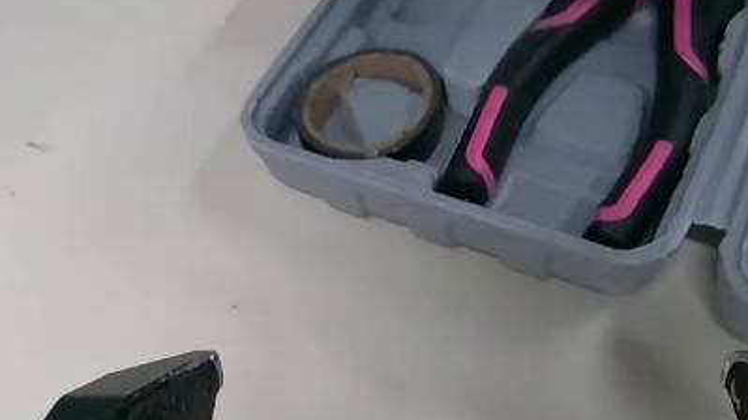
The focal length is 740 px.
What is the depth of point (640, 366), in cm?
17.3
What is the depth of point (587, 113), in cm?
20.7
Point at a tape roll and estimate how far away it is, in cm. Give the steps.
Pixel: (394, 66)
Edge pixels: (297, 102), (443, 105)
Apparent size = √((443 − 297)² + (105 − 102)²) = 146 px
Actual size ≈ 4.3 cm
Depth = focal length × actual size / apparent size = 740 × 4.3 / 146 = 21.8 cm
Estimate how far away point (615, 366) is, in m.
0.17
